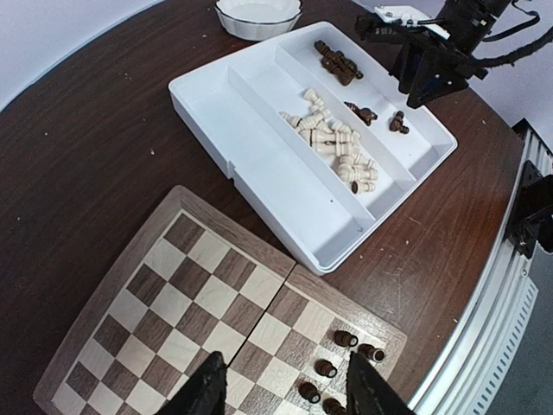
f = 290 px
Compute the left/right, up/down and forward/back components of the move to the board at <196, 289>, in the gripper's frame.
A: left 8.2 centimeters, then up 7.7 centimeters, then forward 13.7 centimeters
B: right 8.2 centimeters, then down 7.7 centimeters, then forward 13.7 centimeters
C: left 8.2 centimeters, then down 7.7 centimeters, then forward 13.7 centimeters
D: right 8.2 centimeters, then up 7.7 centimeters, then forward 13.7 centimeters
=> C
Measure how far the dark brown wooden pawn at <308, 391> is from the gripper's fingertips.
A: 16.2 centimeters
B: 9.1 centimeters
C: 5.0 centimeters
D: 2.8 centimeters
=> A
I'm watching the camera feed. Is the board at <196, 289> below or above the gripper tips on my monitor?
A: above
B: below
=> A
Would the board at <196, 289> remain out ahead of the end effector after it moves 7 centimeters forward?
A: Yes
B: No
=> A
